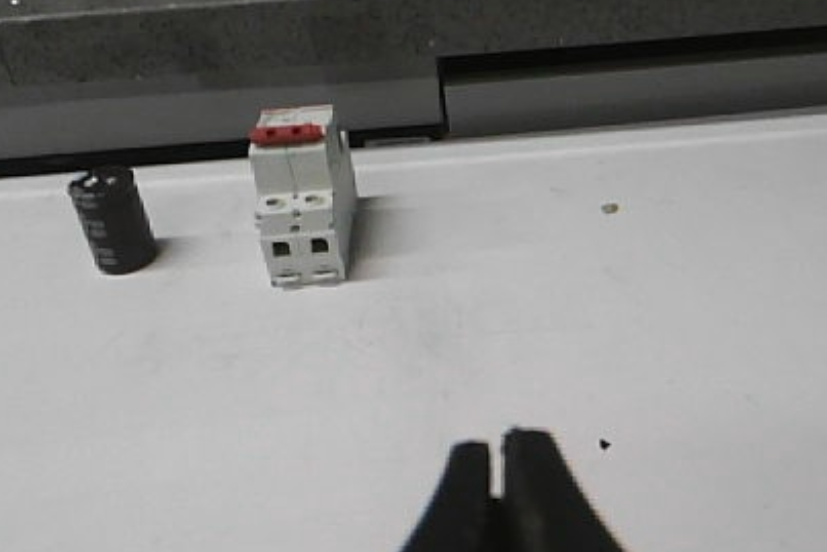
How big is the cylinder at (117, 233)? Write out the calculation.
Actual span ≈ 5.2 cm
Opposite edges: (96, 169), (130, 272)
Span in pixels = √((130 - 96)² + (272 - 169)²) = 108 px
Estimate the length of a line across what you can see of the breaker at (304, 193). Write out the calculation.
Actual span ≈ 8.4 cm
Opposite edges: (295, 108), (314, 284)
Span in pixels = √((314 - 295)² + (284 - 108)²) = 177 px
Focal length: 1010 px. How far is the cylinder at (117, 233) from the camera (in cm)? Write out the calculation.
Depth = focal length × actual span / span in pixels = 1010 × 5.2 / 108 = 48.6 cm
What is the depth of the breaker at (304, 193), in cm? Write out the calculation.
Depth = focal length × actual span / span in pixels = 1010 × 8.4 / 177 = 47.9 cm
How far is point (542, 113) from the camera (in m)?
0.593
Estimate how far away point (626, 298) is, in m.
0.454
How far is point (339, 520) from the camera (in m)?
0.358
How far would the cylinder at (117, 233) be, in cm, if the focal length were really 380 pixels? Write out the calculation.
Depth = focal length × actual span / span in pixels = 380 × 5.2 / 108 = 18.3 cm
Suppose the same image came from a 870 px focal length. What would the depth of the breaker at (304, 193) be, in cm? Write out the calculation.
Depth = focal length × actual span / span in pixels = 870 × 8.4 / 177 = 41.3 cm
